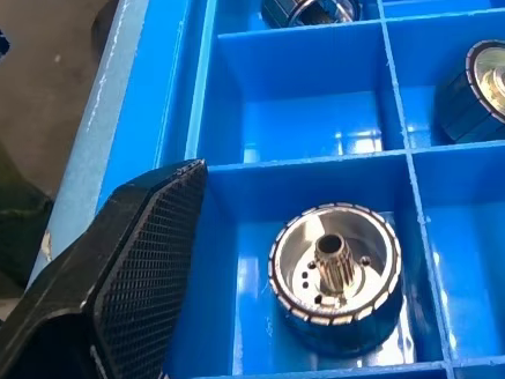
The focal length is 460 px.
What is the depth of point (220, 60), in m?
0.151
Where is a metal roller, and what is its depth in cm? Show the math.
Position in the image: (336, 255)
Endpoints: (335, 203), (335, 355)
Apparent span = 355 - 203 = 152 px
Physical span ≈ 4.0 cm
Distance = focal length · physical span / apparent span = 460 · 4.0 / 152 = 12.1 cm
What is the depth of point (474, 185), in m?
0.137
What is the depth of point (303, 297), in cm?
11.8
